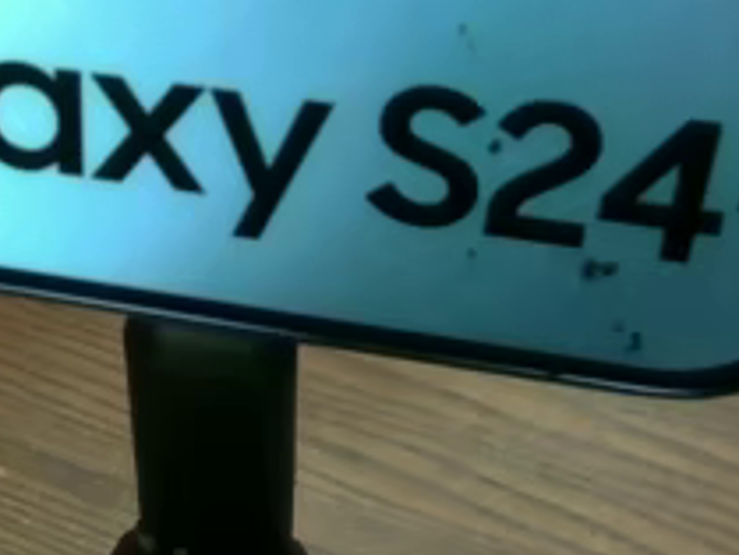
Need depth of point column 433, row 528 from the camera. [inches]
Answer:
approx. 15.7 inches
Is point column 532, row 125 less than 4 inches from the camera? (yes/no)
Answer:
yes
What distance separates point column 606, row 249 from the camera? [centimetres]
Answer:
approx. 6.5 centimetres
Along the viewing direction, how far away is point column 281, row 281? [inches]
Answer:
approx. 2.7 inches
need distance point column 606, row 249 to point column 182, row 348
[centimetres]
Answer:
approx. 2.8 centimetres
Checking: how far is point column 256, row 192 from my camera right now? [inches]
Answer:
approx. 2.6 inches
